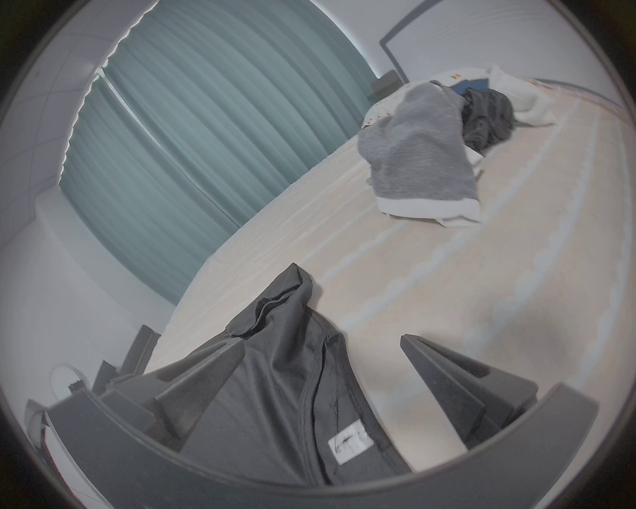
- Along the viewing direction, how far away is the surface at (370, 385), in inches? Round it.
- I'd say 4 in.
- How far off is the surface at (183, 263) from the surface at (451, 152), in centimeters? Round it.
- About 218 cm apart.
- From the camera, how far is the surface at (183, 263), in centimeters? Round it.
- 158 cm, roughly.
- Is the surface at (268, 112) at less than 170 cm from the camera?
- Yes
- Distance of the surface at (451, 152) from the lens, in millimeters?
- About 136 mm from the camera.
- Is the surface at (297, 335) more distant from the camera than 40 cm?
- No
